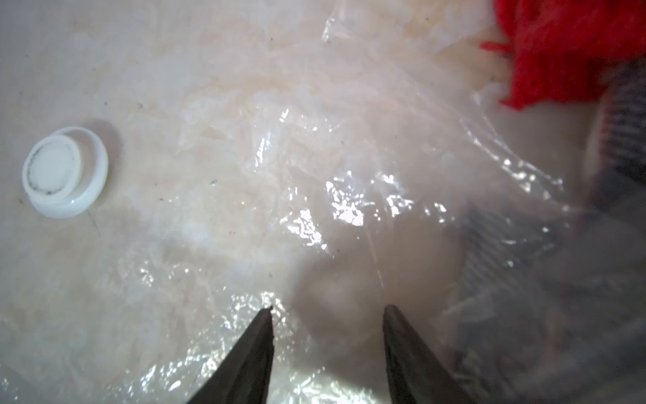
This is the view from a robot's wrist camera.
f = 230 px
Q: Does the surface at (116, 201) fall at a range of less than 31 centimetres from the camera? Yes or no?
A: yes
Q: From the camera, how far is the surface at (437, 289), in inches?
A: 3.8 inches
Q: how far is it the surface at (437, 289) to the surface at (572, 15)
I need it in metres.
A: 0.097 metres
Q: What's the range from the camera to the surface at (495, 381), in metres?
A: 0.089 metres
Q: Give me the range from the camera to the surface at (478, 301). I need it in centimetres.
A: 9.3 centimetres
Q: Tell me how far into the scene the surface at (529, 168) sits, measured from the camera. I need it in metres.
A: 0.093 metres
